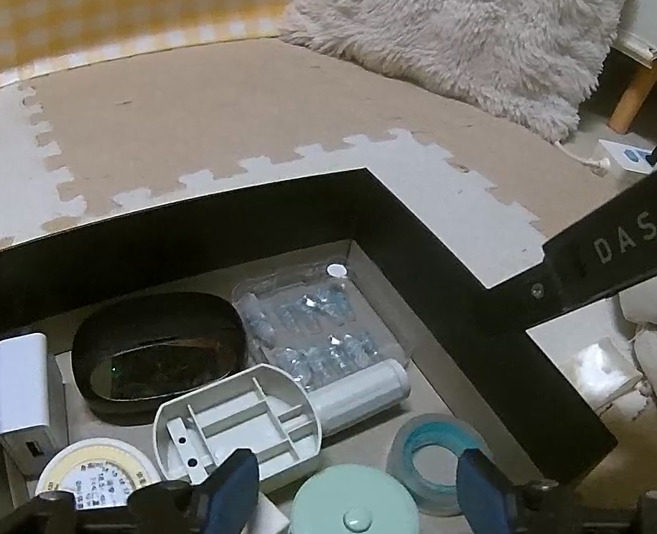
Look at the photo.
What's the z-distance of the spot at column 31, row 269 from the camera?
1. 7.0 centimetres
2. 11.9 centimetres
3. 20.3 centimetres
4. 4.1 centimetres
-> 3
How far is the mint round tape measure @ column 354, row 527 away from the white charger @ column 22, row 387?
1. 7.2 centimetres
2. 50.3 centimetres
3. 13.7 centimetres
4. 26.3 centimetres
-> 3
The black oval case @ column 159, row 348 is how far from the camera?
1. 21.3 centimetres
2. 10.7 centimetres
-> 1
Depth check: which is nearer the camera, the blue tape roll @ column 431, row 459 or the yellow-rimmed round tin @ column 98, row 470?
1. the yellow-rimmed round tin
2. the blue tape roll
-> 1
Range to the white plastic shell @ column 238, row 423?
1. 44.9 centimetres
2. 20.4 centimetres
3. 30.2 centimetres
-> 2
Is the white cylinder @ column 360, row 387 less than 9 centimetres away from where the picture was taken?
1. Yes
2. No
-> 2
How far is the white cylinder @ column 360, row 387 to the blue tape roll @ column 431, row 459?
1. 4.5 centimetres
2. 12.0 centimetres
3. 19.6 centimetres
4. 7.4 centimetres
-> 1
